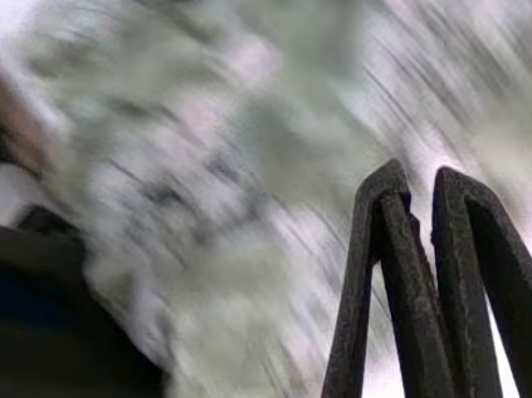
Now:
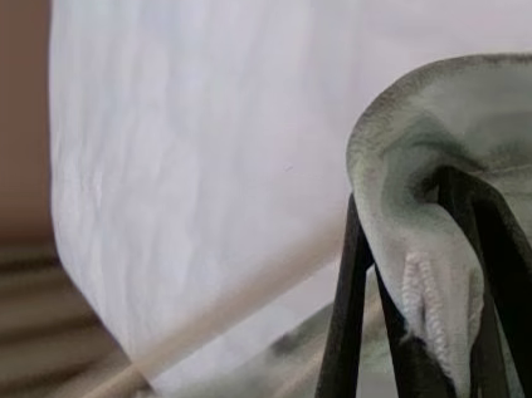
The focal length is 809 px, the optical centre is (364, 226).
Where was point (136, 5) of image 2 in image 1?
out of view
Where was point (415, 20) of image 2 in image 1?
out of view
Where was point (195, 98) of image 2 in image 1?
out of view
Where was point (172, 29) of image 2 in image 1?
out of view
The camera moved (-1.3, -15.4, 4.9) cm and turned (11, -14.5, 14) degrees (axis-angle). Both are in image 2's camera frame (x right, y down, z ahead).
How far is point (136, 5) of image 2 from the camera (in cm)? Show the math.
In image 1: out of view, so can't triangulate
Depth ≈ 72.0 cm
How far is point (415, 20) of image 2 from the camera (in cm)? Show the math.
In image 1: out of view, so can't triangulate
Depth ≈ 39.9 cm
